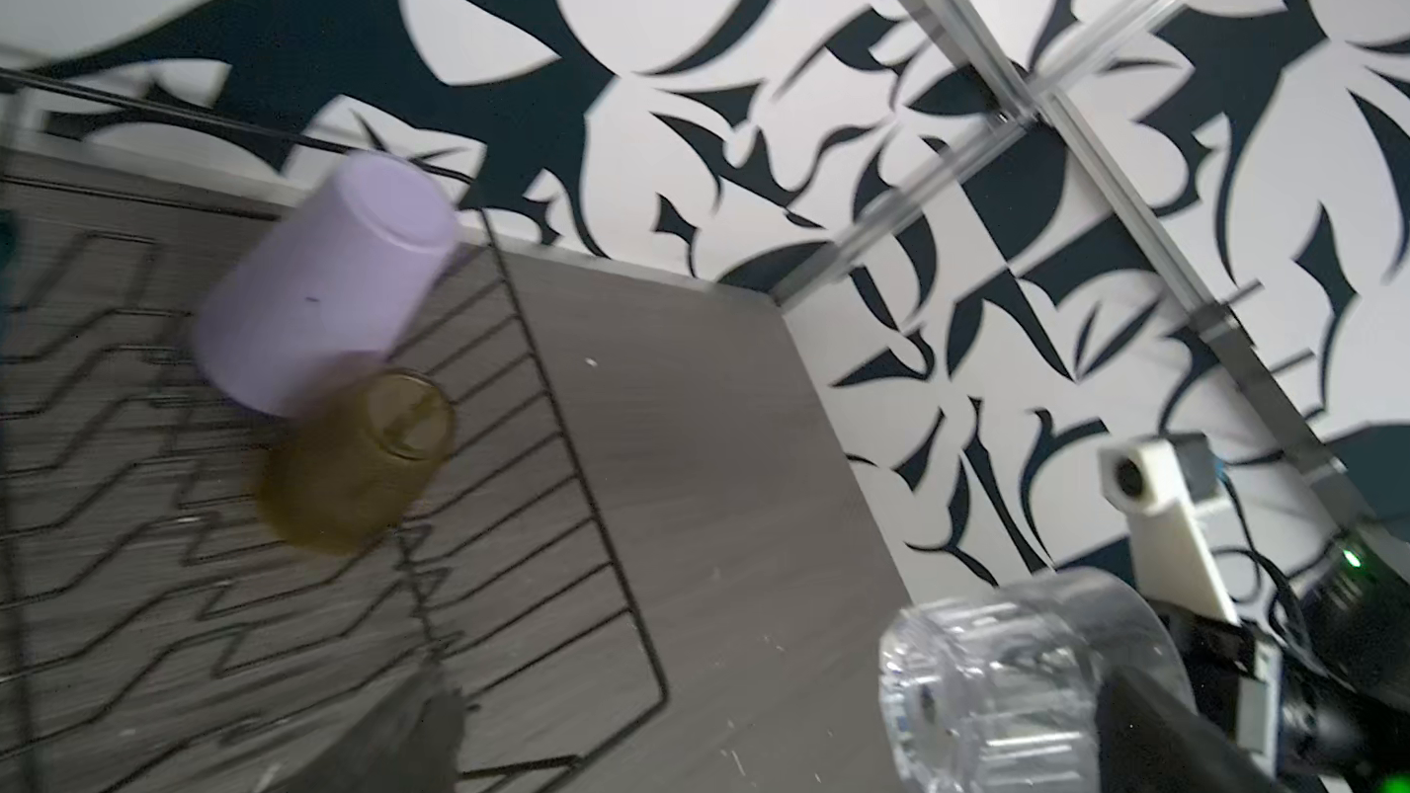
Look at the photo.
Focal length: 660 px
If this photo were mirrored left to right, would the part of the dish rack @ 78,663 end up on the right half?
Answer:
yes
If this photo were flipped top to bottom, which half would the part of the dish rack @ 78,663 appear in, left or right?
Answer:
left
